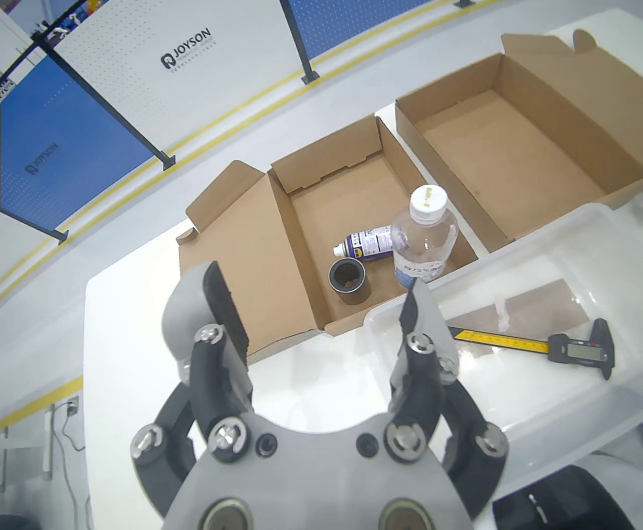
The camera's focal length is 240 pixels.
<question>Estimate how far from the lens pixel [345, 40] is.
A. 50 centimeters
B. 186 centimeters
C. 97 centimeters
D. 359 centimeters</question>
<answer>B</answer>
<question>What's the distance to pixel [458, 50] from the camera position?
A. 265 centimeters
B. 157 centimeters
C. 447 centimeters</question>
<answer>B</answer>
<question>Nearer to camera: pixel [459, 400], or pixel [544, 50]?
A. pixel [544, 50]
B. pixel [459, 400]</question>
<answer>B</answer>
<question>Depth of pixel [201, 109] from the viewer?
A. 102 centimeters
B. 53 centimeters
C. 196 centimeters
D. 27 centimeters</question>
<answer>C</answer>
